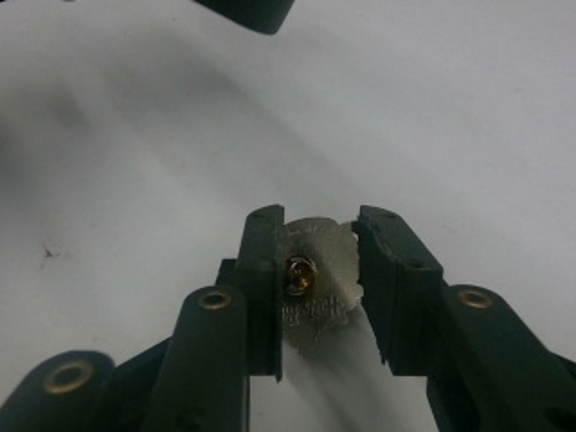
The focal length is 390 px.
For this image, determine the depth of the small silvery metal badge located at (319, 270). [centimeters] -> Estimated at 9.2 cm.
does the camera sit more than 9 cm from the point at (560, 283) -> Yes.
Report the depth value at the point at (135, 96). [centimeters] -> Depth: 17.7 cm.
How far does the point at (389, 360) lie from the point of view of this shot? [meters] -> Close to 0.078 m.
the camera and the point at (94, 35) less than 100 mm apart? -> No.
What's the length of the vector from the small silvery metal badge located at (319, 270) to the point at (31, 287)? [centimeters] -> 9.8 cm
